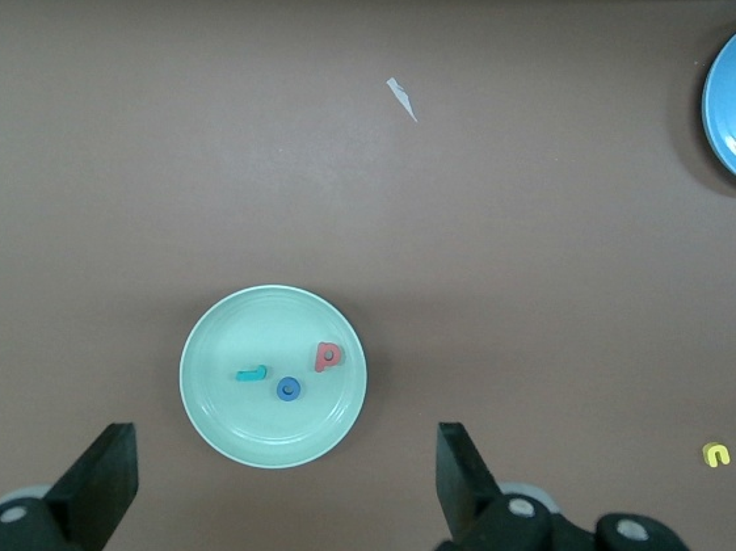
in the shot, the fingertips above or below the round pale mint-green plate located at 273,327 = Below.
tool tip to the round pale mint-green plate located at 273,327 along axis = 39 centimetres.
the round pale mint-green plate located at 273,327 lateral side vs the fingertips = Left.
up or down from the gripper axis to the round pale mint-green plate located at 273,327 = Down.
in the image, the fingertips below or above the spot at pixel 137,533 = Above.
